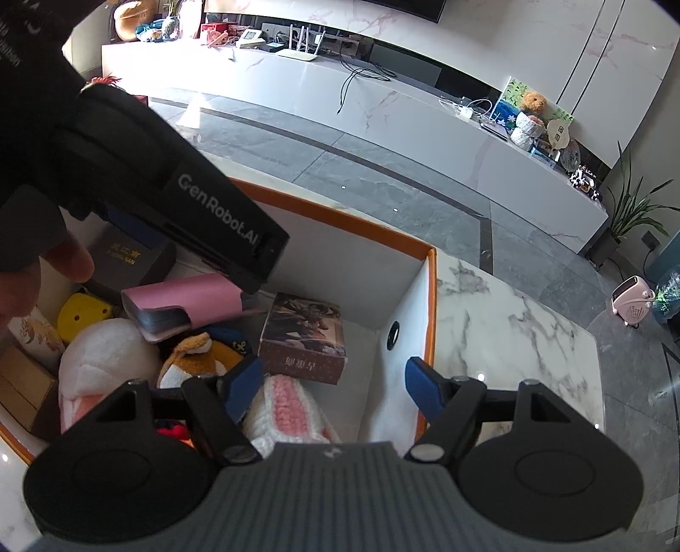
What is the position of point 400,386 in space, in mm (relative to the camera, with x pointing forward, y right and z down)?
(178, 38, 59)

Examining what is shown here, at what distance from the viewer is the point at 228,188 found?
0.268 ft

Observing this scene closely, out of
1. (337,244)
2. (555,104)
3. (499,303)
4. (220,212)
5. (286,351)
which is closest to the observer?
(220,212)

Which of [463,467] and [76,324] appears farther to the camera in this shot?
[76,324]

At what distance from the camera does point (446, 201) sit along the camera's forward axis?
126.4 centimetres

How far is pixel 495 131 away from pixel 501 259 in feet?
2.077

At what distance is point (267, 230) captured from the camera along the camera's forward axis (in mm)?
97

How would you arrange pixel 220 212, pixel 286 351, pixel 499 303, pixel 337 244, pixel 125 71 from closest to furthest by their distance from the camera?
1. pixel 220 212
2. pixel 286 351
3. pixel 337 244
4. pixel 499 303
5. pixel 125 71

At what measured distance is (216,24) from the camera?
1.293 m

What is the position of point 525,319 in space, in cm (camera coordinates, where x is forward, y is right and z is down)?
(35.8, 24.6, 4.2)

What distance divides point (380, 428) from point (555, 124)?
167.7 cm

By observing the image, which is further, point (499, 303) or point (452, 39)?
point (452, 39)

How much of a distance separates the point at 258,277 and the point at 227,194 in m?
0.030

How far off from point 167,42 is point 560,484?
2.216m

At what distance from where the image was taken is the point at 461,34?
3.494ft

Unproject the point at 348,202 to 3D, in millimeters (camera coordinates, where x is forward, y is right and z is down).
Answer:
(1088, 47, -295)

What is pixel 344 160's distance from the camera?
126.8 cm

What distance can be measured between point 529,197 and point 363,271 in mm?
1481

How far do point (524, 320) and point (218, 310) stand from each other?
1.168 feet

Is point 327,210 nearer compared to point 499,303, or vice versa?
point 327,210

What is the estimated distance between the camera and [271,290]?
27.6cm

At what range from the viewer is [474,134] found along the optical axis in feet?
3.998

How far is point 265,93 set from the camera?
1.403 metres
